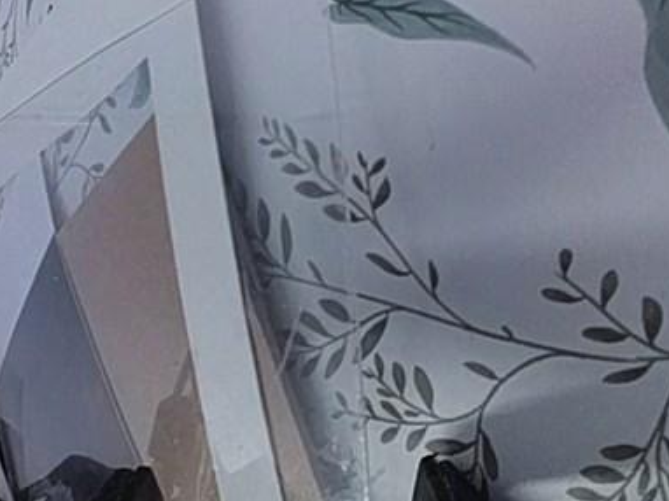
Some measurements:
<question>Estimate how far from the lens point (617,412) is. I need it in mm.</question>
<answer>Point (617,412) is at a depth of 78 mm.</answer>
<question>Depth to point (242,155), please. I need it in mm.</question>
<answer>From the viewpoint of this photo, point (242,155) is 126 mm away.</answer>
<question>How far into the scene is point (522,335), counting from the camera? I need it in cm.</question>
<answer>Measured from the camera, point (522,335) is 8.8 cm away.</answer>
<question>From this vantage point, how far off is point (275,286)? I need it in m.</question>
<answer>The z-distance from the camera to point (275,286) is 0.124 m.</answer>
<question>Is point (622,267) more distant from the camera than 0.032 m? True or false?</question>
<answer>true</answer>
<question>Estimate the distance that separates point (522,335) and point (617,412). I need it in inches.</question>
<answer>The actual distance between point (522,335) and point (617,412) is close to 0.7 in.</answer>
